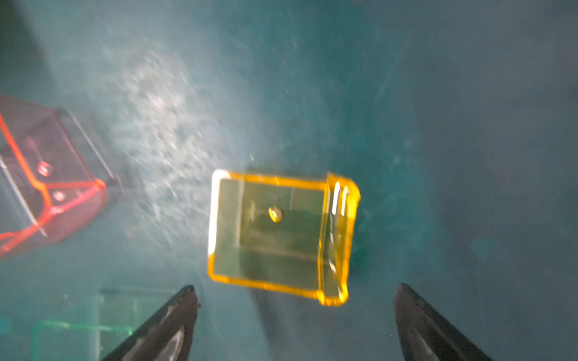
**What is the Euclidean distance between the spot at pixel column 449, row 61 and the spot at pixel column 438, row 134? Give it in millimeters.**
It comes to 36 millimeters.

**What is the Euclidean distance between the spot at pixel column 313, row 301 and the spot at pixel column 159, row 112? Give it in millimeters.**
It comes to 132 millimeters.

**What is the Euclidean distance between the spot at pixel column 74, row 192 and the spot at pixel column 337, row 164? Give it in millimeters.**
It comes to 150 millimeters.

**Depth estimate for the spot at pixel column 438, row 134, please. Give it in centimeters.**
Close to 11.6 centimeters.

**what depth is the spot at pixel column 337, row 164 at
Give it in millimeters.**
118 millimeters, roughly.

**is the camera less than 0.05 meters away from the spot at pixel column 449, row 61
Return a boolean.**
False

